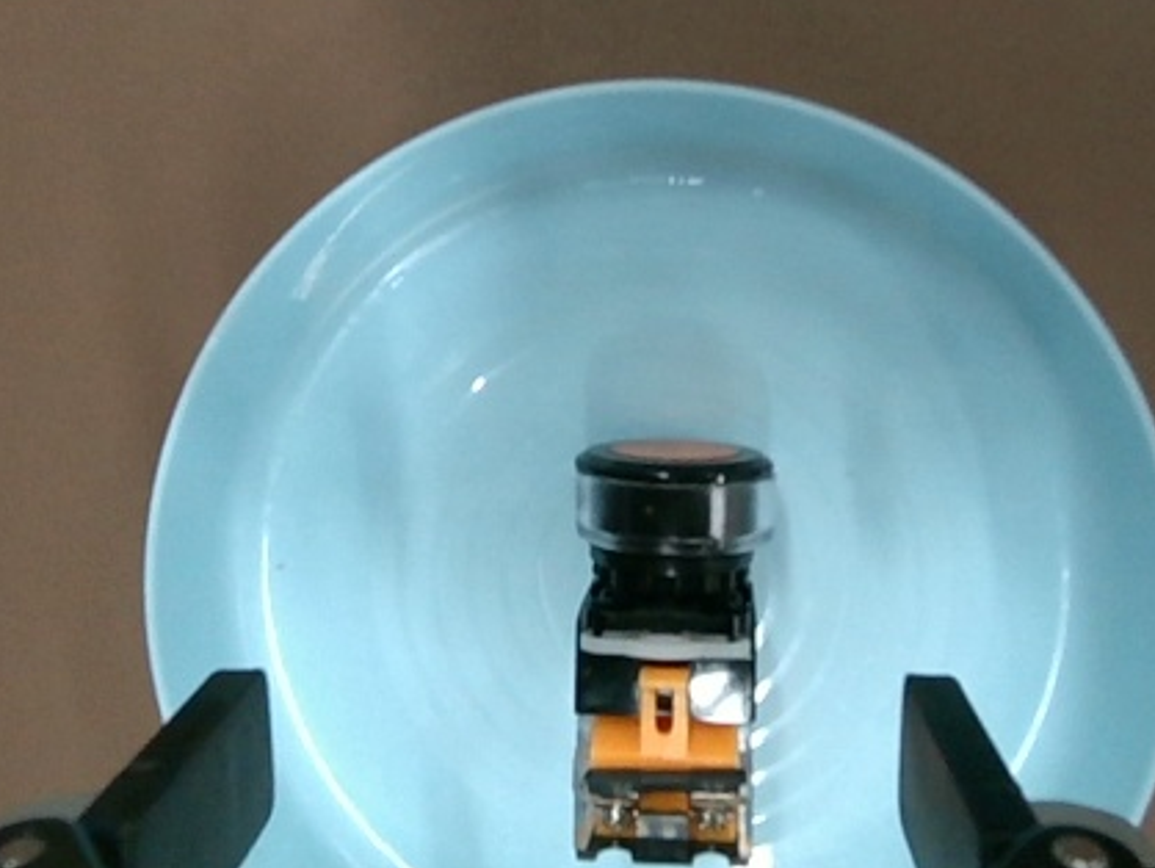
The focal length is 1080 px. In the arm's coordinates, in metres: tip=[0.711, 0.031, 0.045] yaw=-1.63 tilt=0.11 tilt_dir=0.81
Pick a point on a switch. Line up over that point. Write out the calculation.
Switch: pixel (664, 648)
Going straight down, the gripper lands at: (599, 705)
Gap right in the picture ≈ 0.011 m
Gap up in the picture ≈ 0.010 m
Picture right, in the arm's axes = (cos(yaw), sin(yaw)) = (cos(-1.63), sin(-1.63)) = (-0.059, -0.998)
Picture up, in the arm's axes = (-sin(yaw), cos(yaw)) = (0.998, -0.059)
Move = gap right × picture right + gap up × picture up = 0.011 × (-0.059, -0.998) + 0.010 × (0.998, -0.059) = (0.009, -0.012) m
New position = tip + move = (0.711, 0.031) + (0.009, -0.012) = (0.720, 0.019) m
Distance to move = √(0.009² + (-0.012)²) = 0.015 m
Already lined up (within 0.02 m)? 0.015 < 0.02, so yes
